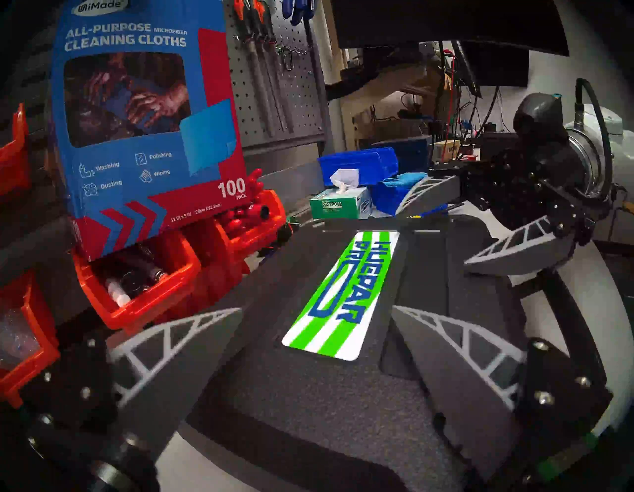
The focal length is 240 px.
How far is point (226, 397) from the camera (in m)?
0.099
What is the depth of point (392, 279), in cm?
15.7
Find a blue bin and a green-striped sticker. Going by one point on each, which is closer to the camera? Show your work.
Blue bin: at (377, 164), depth ≈ 55.3 cm
Green-striped sticker: at (331, 325), depth ≈ 12.8 cm
Depths: 12.8 < 55.3
Closer: green-striped sticker
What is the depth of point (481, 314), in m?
0.114
